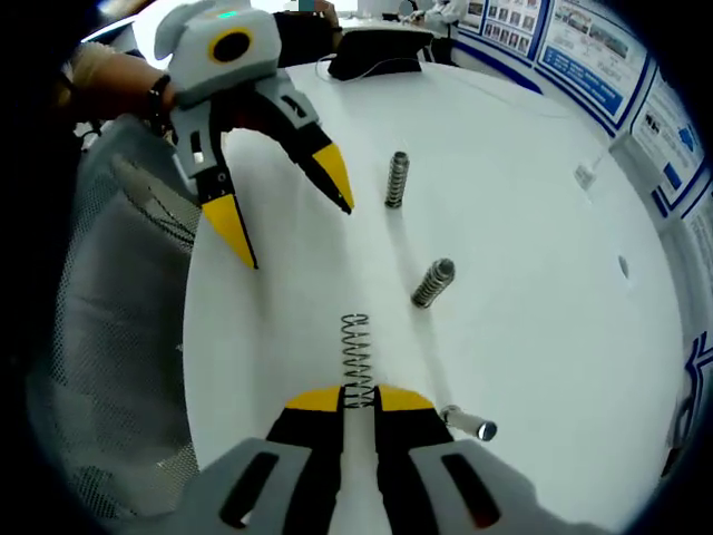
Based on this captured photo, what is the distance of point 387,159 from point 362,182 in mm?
48

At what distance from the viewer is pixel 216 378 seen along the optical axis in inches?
5.92

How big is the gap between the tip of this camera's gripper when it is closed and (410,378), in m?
0.045

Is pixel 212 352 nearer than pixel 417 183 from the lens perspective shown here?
Yes

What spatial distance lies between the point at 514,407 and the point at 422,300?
0.411ft

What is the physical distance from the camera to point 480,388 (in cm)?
14.9

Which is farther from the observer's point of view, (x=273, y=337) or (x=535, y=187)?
(x=535, y=187)

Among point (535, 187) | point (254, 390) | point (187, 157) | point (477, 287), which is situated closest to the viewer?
point (187, 157)

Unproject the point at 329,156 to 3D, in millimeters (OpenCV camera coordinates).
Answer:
(-22, -86, 154)

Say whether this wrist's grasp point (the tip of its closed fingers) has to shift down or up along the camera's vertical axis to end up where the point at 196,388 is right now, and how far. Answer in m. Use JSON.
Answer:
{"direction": "down", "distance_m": 0.033}

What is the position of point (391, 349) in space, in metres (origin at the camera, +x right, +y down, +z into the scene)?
(0.023, 0.054, 0.164)

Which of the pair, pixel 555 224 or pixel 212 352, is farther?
pixel 555 224

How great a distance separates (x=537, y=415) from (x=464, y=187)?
0.243 m

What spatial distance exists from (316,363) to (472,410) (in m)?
0.125

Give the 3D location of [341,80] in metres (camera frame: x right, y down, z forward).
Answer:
(-0.038, -0.400, 0.358)

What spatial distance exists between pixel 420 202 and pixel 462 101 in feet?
1.049

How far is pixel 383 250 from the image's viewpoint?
19.6cm

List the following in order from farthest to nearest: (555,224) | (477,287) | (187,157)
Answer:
1. (555,224)
2. (477,287)
3. (187,157)

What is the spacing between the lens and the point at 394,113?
0.293m

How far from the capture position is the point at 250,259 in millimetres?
139

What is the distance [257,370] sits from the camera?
0.510ft

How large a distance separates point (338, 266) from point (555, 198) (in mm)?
314

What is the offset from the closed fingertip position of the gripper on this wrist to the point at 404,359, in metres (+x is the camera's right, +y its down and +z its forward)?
(0.028, -0.001, 0.035)

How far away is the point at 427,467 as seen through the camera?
44 mm

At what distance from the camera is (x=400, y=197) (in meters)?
0.203

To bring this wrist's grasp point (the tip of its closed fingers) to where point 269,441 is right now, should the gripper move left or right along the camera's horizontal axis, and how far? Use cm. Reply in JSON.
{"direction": "left", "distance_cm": 3.1}

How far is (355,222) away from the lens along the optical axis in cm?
20.7
